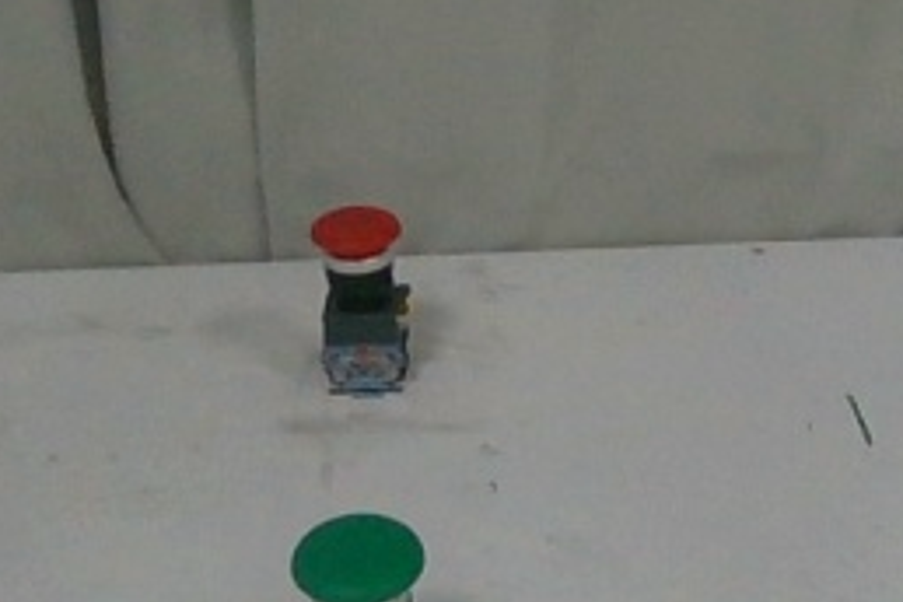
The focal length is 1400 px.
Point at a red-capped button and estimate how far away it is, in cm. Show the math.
Position in the image: (358, 229)
Endpoints: (313, 232), (400, 232)
Span in the image = 400 − 313 = 87 px
True span ≈ 3.7 cm
Distance = focal length × true span / span in the image = 1400 × 3.7 / 87 = 59.5 cm
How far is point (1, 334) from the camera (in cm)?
66.3
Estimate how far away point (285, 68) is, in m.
0.640
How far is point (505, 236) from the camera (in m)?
0.710
